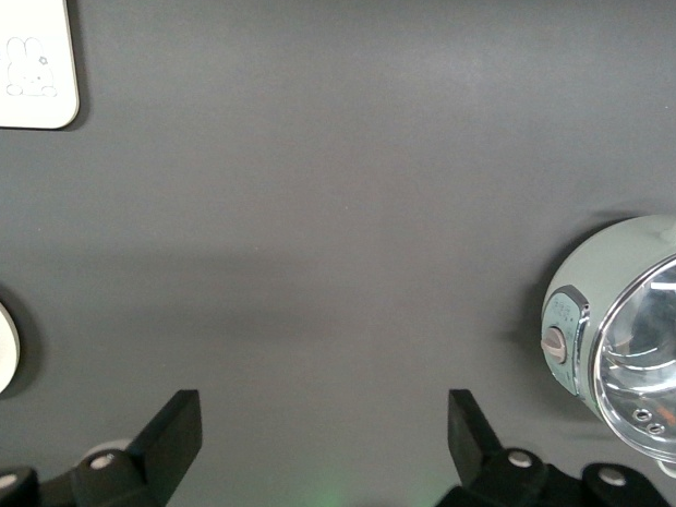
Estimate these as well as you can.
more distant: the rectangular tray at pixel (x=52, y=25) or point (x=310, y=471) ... Point (x=310, y=471)
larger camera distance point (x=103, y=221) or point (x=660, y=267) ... Point (x=103, y=221)
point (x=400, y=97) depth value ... 48.2 cm
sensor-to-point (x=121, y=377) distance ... 59.6 cm
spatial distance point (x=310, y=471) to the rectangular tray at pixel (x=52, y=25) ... 66.2 cm
